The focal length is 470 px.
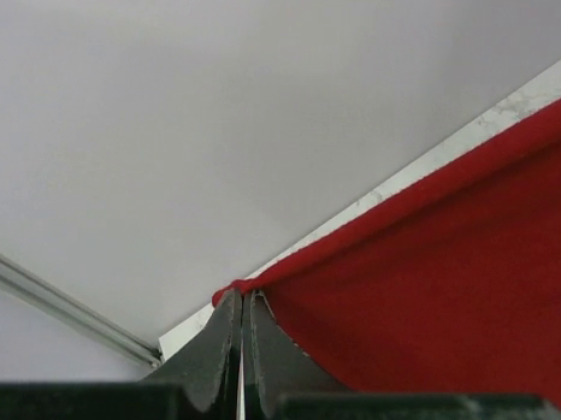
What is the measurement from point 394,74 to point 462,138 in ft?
0.650

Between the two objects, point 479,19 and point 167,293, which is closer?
point 479,19

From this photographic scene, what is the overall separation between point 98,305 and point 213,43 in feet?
1.499

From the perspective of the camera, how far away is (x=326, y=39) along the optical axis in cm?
64.8

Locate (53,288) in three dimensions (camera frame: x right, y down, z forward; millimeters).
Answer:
(-350, 120, 697)

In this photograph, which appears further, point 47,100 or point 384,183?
point 384,183

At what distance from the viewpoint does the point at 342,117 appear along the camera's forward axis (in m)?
0.737

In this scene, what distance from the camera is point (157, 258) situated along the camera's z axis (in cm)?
75.0

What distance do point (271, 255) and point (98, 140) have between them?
1.254 ft

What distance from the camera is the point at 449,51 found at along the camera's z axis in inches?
29.32

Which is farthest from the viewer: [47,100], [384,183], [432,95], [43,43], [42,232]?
[384,183]

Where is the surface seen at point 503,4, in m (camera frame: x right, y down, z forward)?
(0.328, -0.302, 0.735)

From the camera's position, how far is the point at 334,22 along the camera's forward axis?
63.8 centimetres

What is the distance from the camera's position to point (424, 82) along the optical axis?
2.501ft

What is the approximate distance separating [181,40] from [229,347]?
538 millimetres

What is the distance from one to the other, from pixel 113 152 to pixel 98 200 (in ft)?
0.258

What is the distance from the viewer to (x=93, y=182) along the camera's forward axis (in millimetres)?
625

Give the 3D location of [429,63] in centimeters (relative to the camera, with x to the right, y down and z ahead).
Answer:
(22.3, -22.1, 74.4)

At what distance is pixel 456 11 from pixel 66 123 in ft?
1.837

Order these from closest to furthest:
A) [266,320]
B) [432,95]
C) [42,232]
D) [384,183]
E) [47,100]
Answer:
[266,320] → [47,100] → [42,232] → [432,95] → [384,183]

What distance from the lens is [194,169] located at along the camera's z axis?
0.681 metres

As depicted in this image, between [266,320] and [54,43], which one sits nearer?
[266,320]

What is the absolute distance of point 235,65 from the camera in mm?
616
